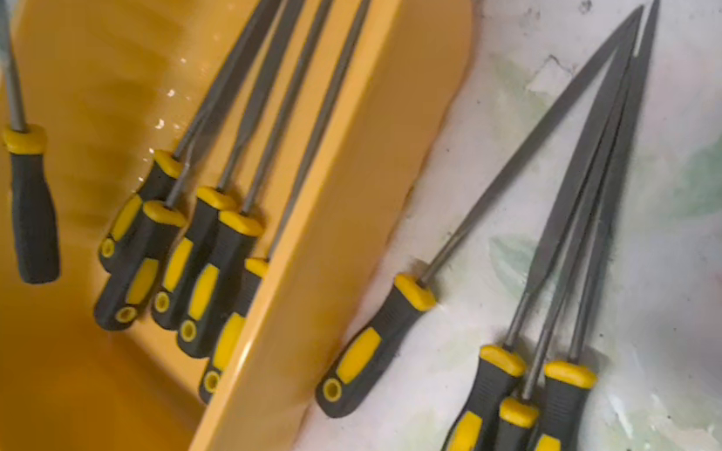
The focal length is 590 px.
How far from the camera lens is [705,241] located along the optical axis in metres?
0.167

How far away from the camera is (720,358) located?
0.530ft

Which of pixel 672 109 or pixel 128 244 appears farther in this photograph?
pixel 128 244

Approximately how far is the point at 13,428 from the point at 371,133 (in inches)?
7.40

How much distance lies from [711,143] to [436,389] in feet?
0.412

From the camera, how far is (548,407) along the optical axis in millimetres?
181

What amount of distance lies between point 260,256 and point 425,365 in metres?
0.088

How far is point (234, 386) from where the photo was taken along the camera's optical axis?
184 mm

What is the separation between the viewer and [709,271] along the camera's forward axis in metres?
0.166

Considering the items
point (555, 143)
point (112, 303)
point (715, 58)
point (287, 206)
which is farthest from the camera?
point (112, 303)

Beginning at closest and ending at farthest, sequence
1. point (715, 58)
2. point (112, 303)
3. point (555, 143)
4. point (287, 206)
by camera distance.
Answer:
point (715, 58)
point (555, 143)
point (287, 206)
point (112, 303)

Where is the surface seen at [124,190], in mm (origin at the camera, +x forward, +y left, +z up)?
(309, 107, 14)

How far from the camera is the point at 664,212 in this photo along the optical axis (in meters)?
0.175

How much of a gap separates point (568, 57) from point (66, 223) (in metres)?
0.233

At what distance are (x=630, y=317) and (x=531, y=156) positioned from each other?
0.205ft

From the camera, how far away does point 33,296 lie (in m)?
0.299

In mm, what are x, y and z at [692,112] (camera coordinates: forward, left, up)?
(173, -106, 34)

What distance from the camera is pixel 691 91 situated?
0.570 ft

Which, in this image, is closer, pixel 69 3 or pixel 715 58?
pixel 715 58

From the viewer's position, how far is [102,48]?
0.914 ft

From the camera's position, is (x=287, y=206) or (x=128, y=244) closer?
(x=287, y=206)

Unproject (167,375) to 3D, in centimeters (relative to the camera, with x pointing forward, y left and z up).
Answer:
(29.5, 8.6, -6.6)

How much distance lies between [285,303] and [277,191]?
0.087m
